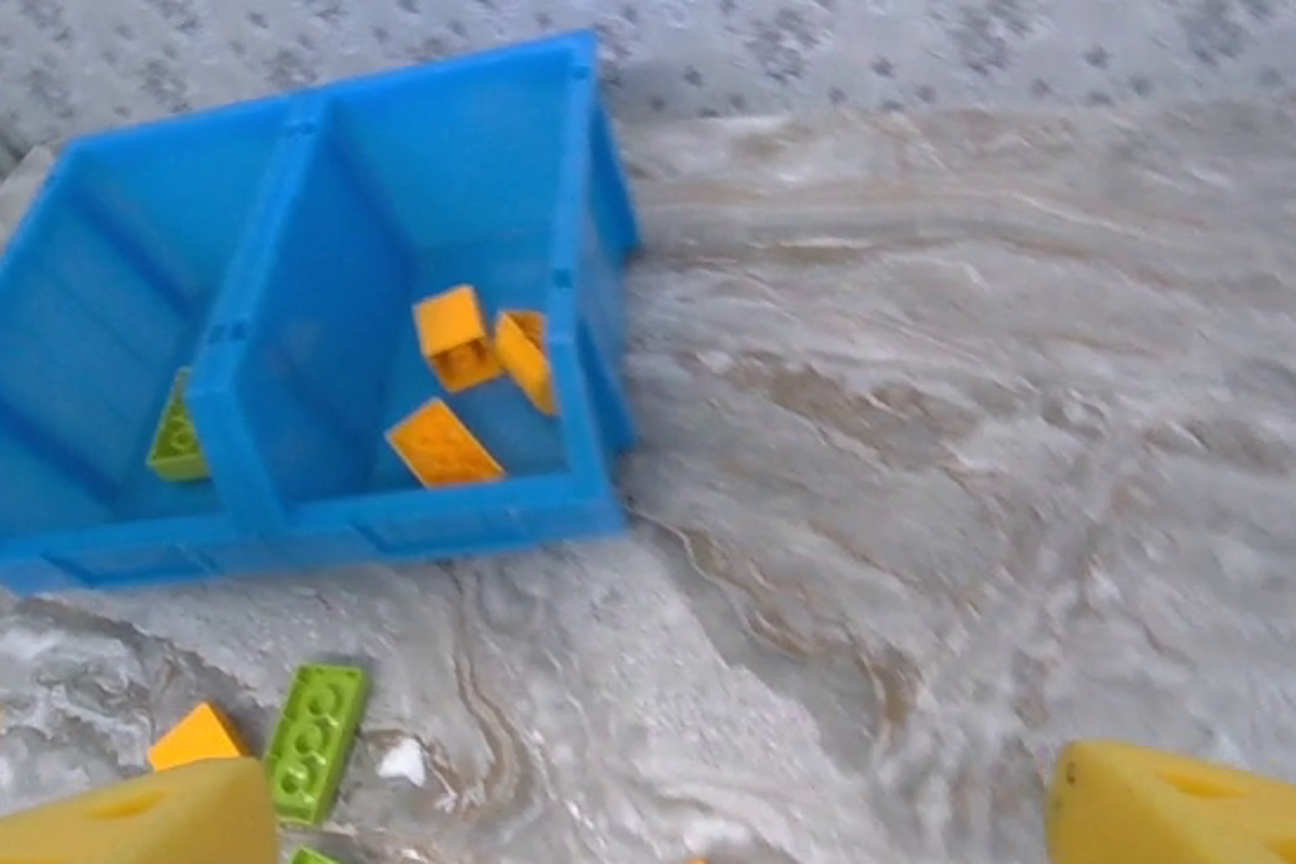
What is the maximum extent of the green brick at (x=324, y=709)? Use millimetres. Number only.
63
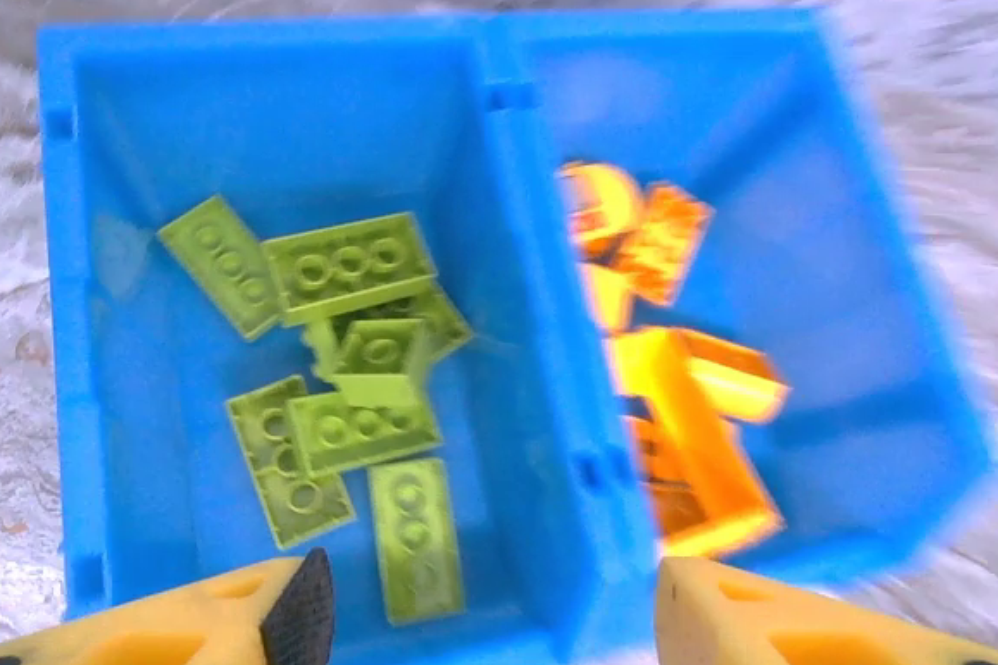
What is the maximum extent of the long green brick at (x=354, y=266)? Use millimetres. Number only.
64
